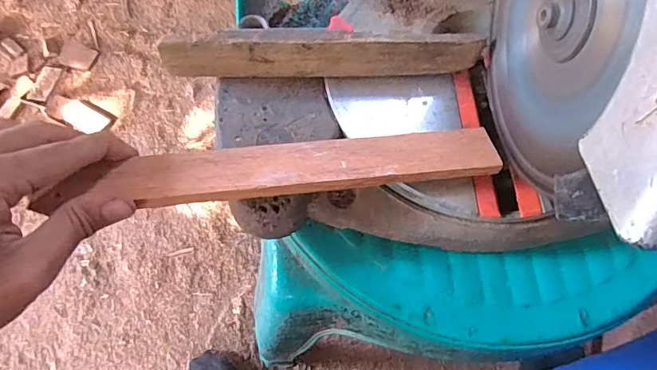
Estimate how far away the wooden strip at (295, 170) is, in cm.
27.5
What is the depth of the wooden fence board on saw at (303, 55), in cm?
30.9
